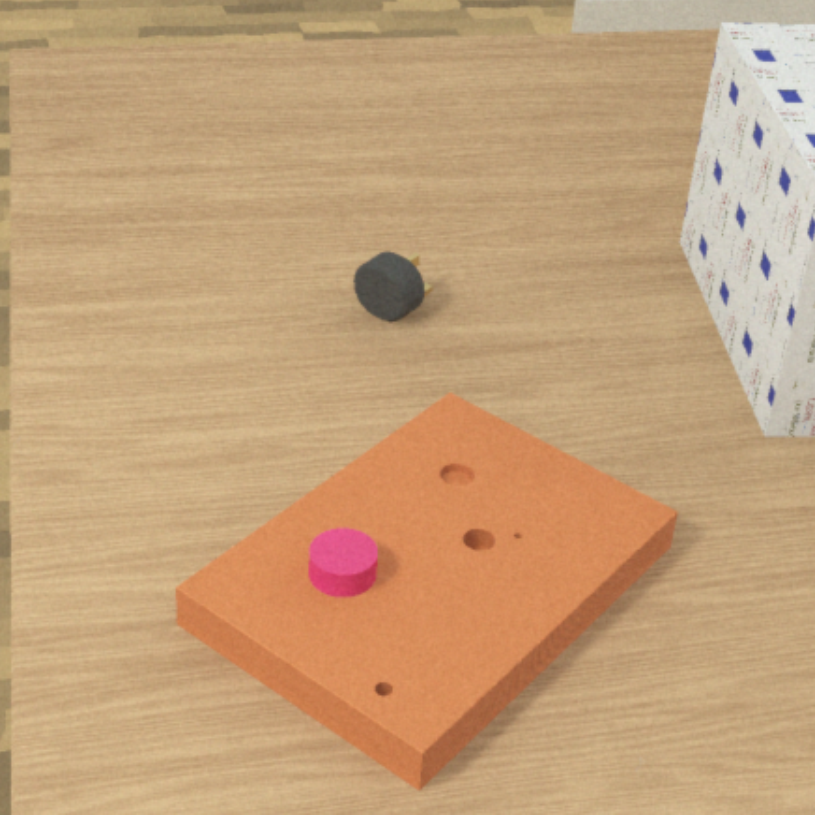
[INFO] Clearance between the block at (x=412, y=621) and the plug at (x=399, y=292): 10.0 cm
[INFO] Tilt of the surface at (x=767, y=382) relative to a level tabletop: 89 degrees
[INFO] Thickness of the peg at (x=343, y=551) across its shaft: 3.4 cm
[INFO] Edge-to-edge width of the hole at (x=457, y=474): 1.9 cm
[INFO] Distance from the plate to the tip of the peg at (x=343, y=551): 1.5 cm
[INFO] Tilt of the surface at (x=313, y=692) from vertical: 1 degree
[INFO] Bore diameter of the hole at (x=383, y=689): 0.8 cm
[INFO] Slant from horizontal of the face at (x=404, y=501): 0 degrees
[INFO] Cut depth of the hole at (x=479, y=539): 1.1 cm
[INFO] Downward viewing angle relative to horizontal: 37 degrees
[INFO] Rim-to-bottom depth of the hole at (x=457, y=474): 0.6 cm
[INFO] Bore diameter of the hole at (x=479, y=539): 1.7 cm
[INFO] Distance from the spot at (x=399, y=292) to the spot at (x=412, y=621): 28.5 cm
